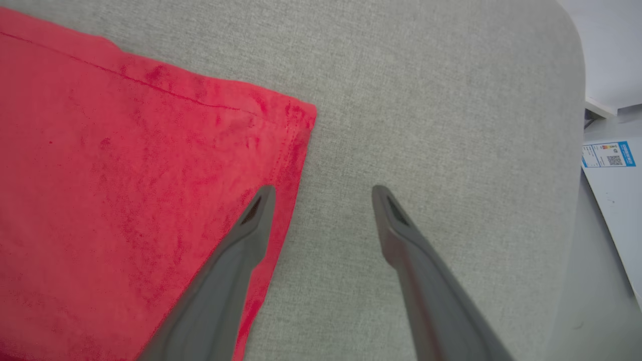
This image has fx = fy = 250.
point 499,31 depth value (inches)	8.0
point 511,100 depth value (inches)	7.8
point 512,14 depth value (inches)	8.3
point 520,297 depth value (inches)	7.6
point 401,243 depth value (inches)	3.1
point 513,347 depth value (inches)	7.5
